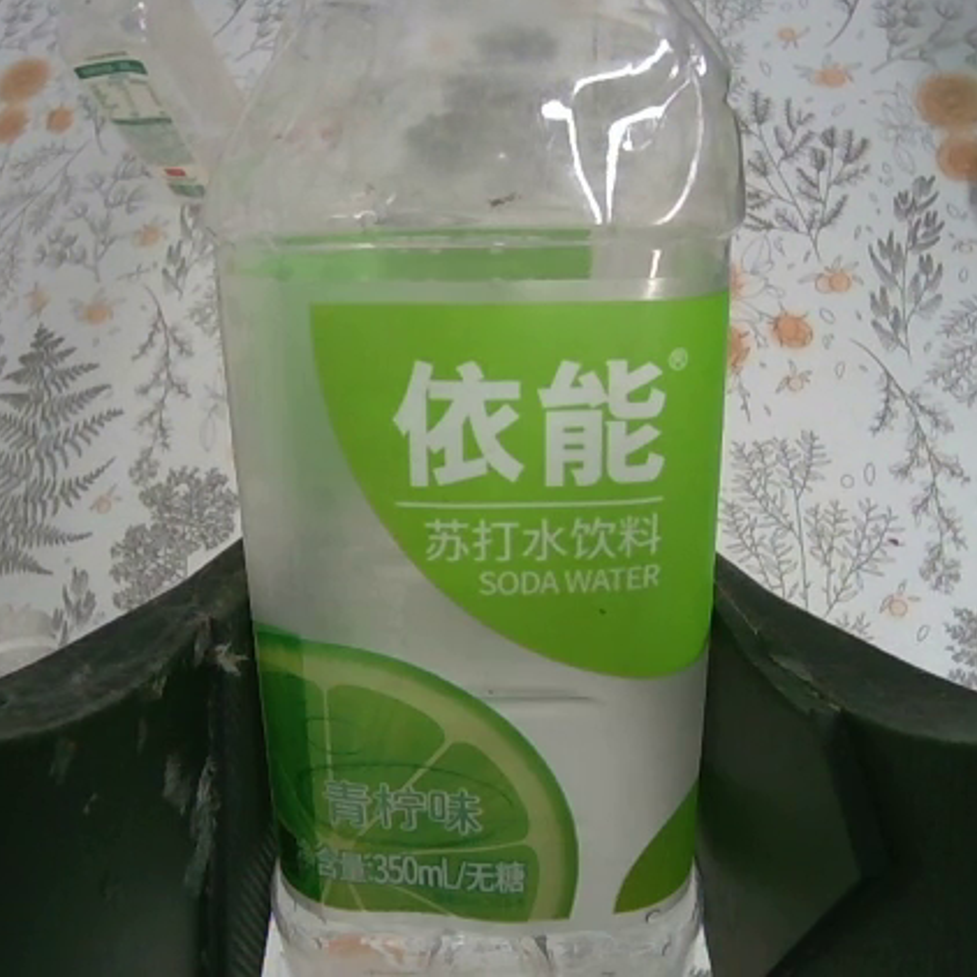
A vertical partition drawn in the image halfway between the green lime label at <417, 804> and the green-and-white label at <119, 84> splits the picture in two. Which part holds the green-and-white label at <119, 84>: left or right? left
Once the picture is given a quarter turn to the left, is the green-and-white label at <119, 84> positioned higher or lower than the green lime label at <417, 804>? lower
If both were the same real size, which would look smaller in the photo: the green lime label at <417, 804> or the green-and-white label at <119, 84>? the green-and-white label
